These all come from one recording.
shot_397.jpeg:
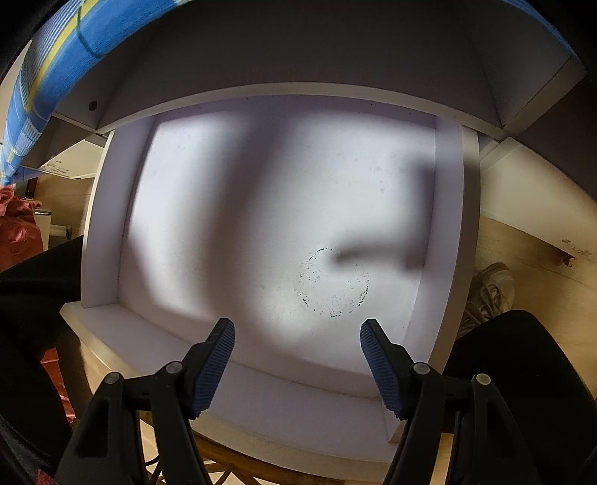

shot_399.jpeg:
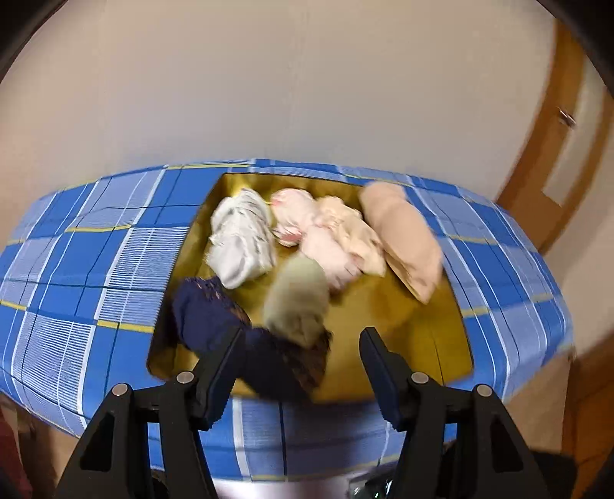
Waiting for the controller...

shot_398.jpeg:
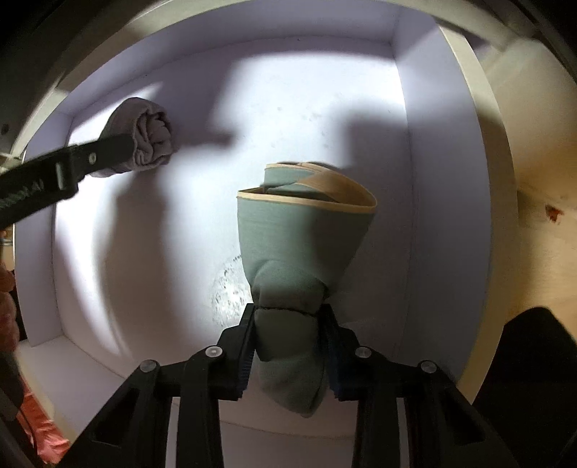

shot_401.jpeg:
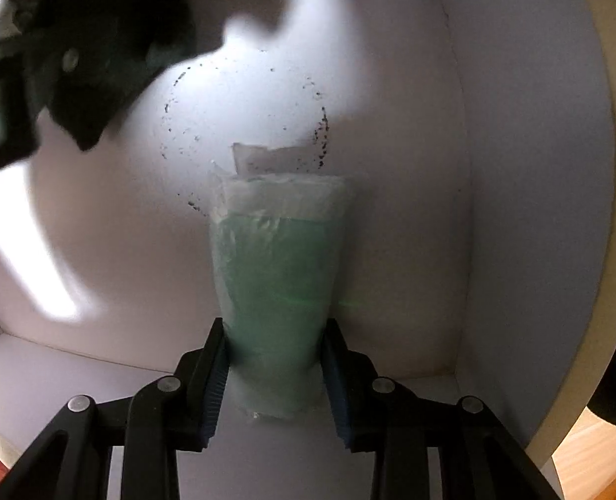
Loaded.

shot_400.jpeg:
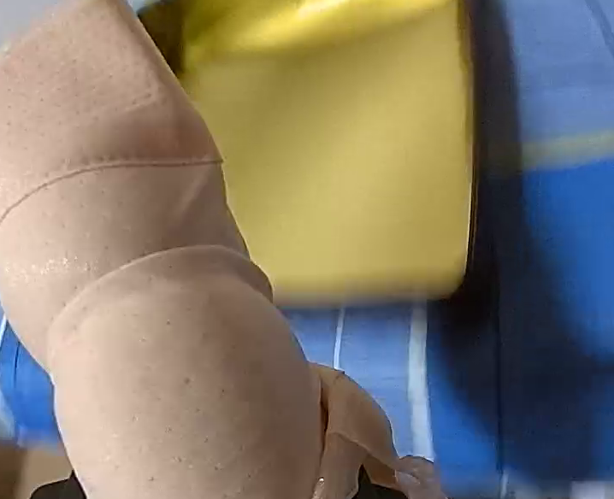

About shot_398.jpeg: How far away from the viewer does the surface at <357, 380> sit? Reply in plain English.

From the lens, the surface at <357, 380> is about 61 mm away.

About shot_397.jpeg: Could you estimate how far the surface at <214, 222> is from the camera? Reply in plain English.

Measured from the camera, the surface at <214, 222> is 237 mm away.

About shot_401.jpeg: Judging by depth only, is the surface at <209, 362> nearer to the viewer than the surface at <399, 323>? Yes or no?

Yes

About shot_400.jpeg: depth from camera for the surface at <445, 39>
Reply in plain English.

The camera is separated from the surface at <445, 39> by 293 mm.

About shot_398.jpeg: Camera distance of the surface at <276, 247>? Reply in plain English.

The surface at <276, 247> is at a depth of 92 mm.

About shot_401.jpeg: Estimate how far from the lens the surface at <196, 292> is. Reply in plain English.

Looking through the camera, the surface at <196, 292> is about 127 mm away.

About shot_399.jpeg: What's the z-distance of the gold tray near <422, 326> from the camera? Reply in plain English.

Looking through the camera, the gold tray near <422, 326> is about 231 mm away.

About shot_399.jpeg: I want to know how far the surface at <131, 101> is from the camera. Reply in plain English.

The surface at <131, 101> appears at a camera distance of 270 mm.

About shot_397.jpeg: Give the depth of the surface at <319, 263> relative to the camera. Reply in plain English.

The depth of the surface at <319, 263> is 211 mm.

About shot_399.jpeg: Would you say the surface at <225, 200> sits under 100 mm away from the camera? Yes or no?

No

